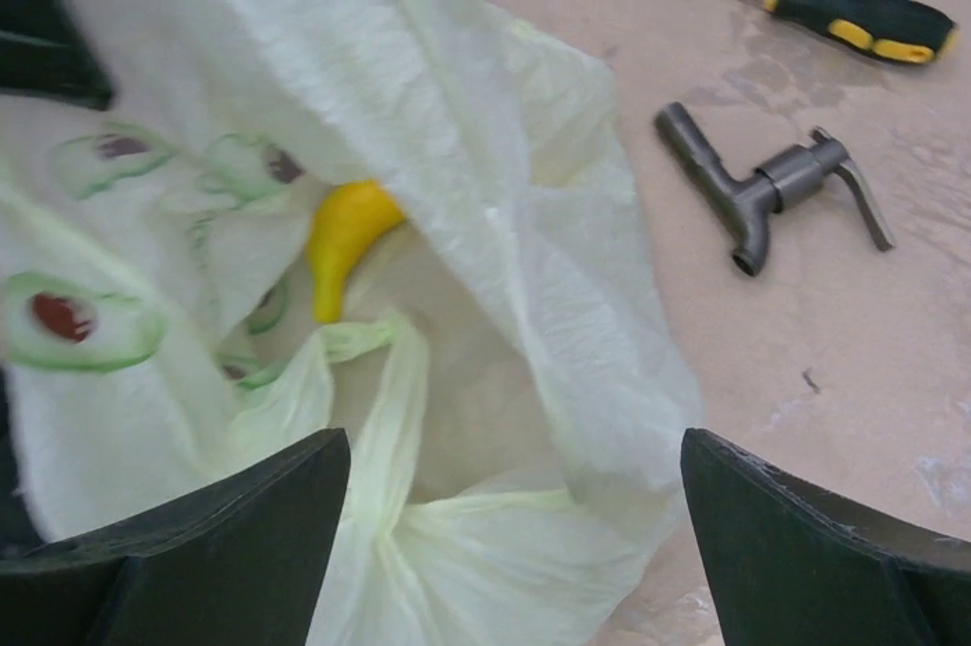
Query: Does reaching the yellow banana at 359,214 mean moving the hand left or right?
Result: left
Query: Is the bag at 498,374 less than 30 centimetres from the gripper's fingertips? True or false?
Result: true
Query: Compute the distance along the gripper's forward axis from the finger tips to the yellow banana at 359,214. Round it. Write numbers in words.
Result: eighteen centimetres
